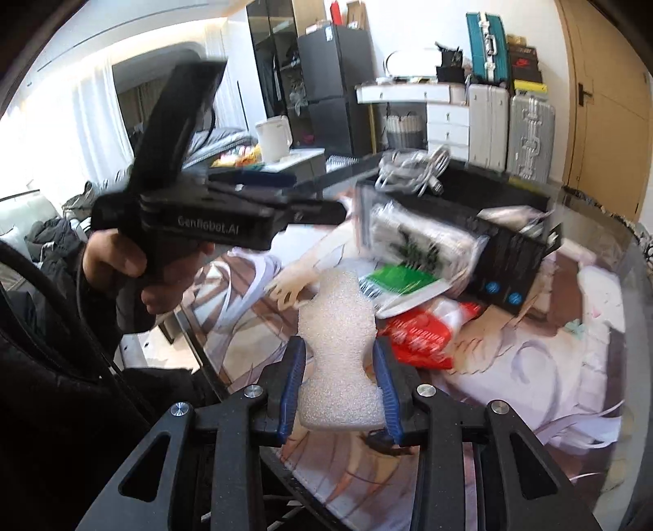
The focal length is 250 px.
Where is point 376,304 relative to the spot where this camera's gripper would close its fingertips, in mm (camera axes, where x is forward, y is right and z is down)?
(35, 24, -22)

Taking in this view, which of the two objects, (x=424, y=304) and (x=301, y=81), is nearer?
(x=424, y=304)

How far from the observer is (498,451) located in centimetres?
4.6

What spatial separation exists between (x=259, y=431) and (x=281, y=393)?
0.056 ft

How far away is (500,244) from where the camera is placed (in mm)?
148

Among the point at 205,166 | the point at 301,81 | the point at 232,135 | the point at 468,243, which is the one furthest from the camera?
the point at 301,81

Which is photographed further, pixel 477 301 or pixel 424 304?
pixel 477 301

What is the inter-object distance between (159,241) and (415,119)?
2.230 meters

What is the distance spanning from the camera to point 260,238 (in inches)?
4.29

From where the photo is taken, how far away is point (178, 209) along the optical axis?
10.0 cm

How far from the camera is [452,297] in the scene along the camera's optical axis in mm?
179

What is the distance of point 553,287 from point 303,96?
2.852 m

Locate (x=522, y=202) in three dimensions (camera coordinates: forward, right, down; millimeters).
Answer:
(204, 195, -86)

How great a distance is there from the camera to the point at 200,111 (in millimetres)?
97

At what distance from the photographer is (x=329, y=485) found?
0.104 m

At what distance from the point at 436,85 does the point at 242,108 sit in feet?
8.673

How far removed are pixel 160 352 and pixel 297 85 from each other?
277.3cm

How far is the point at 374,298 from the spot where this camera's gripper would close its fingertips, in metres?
0.055

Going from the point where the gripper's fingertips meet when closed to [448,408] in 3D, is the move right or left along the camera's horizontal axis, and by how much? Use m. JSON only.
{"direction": "right", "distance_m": 0.034}

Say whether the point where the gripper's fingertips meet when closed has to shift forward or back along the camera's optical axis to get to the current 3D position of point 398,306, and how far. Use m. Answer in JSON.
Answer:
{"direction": "forward", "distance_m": 0.027}

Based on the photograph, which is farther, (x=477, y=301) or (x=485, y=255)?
(x=477, y=301)

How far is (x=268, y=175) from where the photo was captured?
219mm

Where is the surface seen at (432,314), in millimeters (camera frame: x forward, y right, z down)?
(161, 63, 21)

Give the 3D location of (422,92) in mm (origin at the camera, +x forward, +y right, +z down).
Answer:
(1428, 639, -1457)

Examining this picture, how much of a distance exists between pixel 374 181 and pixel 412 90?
196.3 centimetres

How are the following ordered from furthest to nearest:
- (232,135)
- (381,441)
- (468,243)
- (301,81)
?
(301,81) → (232,135) → (468,243) → (381,441)

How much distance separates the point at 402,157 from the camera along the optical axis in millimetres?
207
